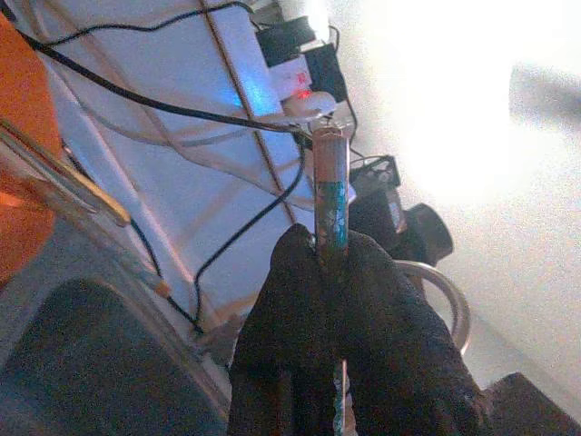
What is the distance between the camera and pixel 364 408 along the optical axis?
0.202 ft

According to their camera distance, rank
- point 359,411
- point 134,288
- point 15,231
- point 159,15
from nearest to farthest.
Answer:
point 359,411 < point 15,231 < point 159,15 < point 134,288

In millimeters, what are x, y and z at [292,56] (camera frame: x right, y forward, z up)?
(0, 441, 194)

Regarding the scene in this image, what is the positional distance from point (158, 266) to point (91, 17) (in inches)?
10.38

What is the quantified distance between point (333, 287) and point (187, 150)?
14.03 inches

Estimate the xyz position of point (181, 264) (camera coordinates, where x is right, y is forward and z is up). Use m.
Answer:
(-0.138, 0.456, -0.058)

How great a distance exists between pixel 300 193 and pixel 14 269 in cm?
28.9

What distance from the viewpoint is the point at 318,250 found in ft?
0.274

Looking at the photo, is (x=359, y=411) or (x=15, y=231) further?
(x=15, y=231)

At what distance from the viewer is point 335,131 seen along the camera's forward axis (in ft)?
0.274

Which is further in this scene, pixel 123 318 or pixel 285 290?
pixel 123 318

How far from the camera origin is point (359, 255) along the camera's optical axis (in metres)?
0.080

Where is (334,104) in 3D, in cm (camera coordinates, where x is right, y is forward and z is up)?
(5.1, 44.2, 13.7)

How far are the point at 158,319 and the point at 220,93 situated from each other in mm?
261

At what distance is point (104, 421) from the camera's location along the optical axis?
0.417 m

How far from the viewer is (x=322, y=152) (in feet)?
0.270

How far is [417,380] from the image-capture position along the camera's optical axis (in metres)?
0.058

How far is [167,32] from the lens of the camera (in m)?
0.344

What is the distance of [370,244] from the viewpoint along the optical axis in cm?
8.3

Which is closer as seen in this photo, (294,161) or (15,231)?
(15,231)

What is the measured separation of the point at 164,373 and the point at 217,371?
0.128m

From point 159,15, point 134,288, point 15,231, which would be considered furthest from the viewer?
point 134,288
